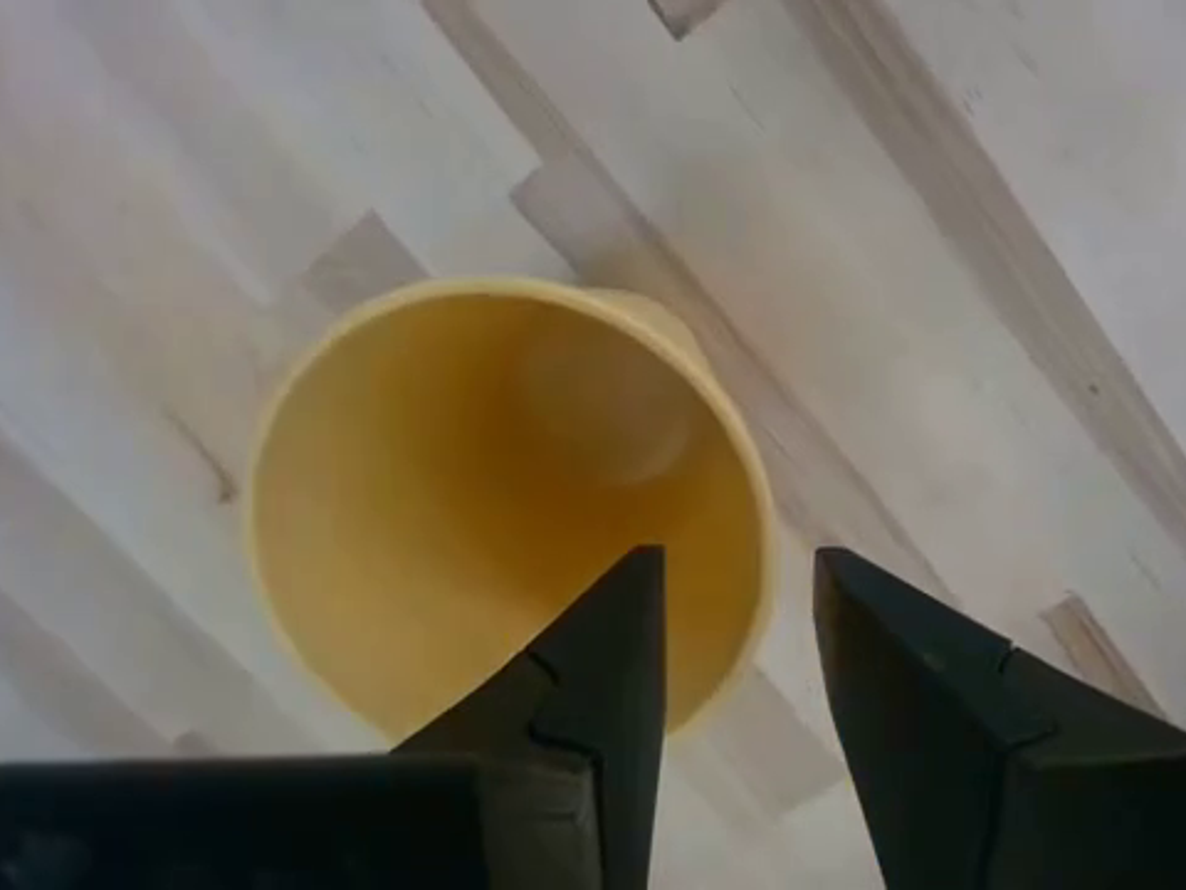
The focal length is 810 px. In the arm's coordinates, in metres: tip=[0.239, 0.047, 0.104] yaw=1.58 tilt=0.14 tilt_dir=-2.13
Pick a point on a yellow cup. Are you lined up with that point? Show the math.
Yellow cup: pixel (500, 508)
Where the gripper would land: (775, 393)
Offset right in the picture ≈ -0.066 m
Offset up in the picture ≈ -0.023 m
Picture right, in the arm's axes = (cos(yaw), sin(yaw)) = (cos(1.58), sin(1.58)) = (-0.009, 1.000)
Picture up, in the arm's axes = (-sin(yaw), cos(yaw)) = (-1.000, -0.009)
Move = offset right × picture right + offset up × picture up = -0.066 × (-0.009, 1.000) + (-0.023) × (-1.000, -0.009) = (0.024, -0.066) m
Target = tip + move = (0.239, 0.047) + (0.024, -0.066) = (0.263, -0.019) m
Distance to move = √(0.024² + (-0.066)²) = 0.070 m
Lined up (within 0.02 m)? 0.070 ≥ 0.02, so no
